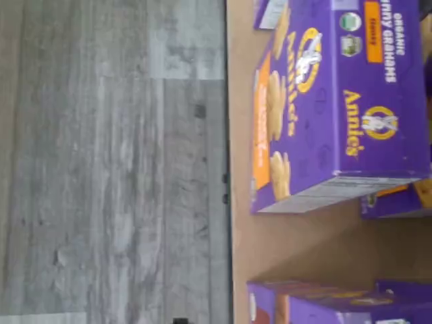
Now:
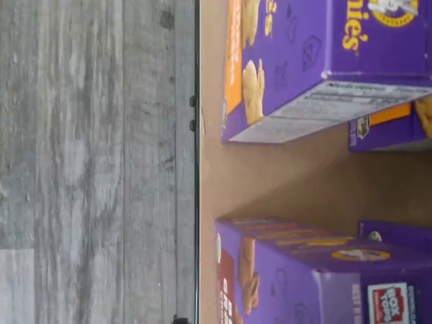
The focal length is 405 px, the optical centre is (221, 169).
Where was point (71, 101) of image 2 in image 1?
[121, 181]
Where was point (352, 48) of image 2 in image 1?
[353, 154]
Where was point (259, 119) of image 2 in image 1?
[286, 197]
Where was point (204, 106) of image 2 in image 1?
[235, 183]
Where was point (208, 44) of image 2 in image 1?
[237, 132]
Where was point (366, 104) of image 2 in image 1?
[367, 188]
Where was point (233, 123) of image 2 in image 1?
[262, 198]
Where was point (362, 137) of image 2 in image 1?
[372, 206]
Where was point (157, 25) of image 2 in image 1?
[192, 116]
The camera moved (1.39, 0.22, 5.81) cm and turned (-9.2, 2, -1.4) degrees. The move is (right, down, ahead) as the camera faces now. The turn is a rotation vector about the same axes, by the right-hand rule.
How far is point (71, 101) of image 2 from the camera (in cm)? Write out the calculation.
Match in image 1: (121, 181)
Lens distortion: small
Without the rotation = (121, 181) rotated by (9.2, -2, 1.4) degrees = (105, 113)
Shift in x = 105 - 71 = 34 px
Pixels from centre = 105 - 221 = -116 px
Depth = (focal length * move right - pixels from centre * move ahead) / shift = (405 * 1.39 - (-116) * 5.81) / 34 = (562.95 - (-673.96)) / 34 = 1236.91 / 34 = 36.4 cm
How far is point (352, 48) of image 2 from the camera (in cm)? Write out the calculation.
Match in image 1: (353, 154)
Lens distortion: small
Without the rotation = (353, 154) rotated by (9.2, -2, 1.4) degrees = (341, 92)
Shift in y = 92 - 48 = 44 px
Pixels from centre = 92 - 169 = -77 px
Depth = (focal length * move down - pixels from centre * move ahead) / shift = (405 * 0.22 - (-77) * 5.81) / 44 = (89.1 - (-447.37)) / 44 = 536.47 / 44 = 12.2 cm
